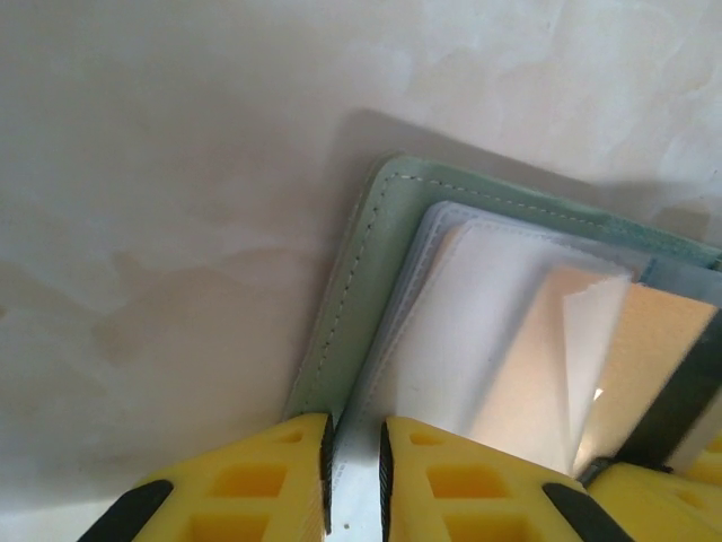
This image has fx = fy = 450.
Seen from the camera, point (654, 507) lies at a depth of 9.0 cm.
Point (543, 449) has a depth from the camera of 10.5 cm.
The camera's distance to point (560, 270) comes out to 9.0 cm.
